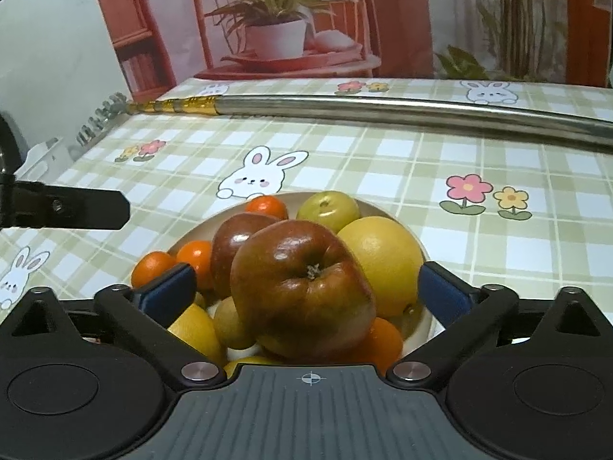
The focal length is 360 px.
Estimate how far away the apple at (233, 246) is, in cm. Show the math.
Real span ≈ 4.8 cm
Edge pixels: (212, 279), (255, 213)
Span in the image = √((255 − 212)² + (279 − 213)²) = 79 px
Depth = focal length × real span ÷ span in the image = 360 × 4.8 ÷ 79 = 21.9 cm
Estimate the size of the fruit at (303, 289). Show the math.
Real span ≈ 4.6 cm
Edge pixels: (241, 320), (357, 263)
Span in the image = √((357 − 241)² + (320 − 263)²) = 129 px
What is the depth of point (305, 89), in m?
0.54
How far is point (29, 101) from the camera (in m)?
1.17
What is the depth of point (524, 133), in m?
0.33
